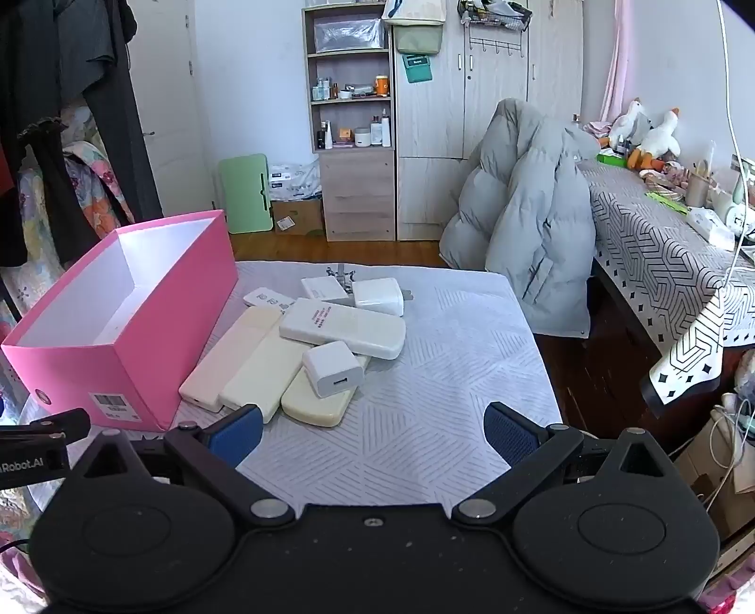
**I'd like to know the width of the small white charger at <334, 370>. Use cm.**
4.4 centimeters.

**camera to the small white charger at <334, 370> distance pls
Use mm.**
292 millimeters.

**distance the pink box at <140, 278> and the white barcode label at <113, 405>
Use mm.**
312 millimeters.

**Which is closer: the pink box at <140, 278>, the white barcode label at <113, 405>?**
The white barcode label.

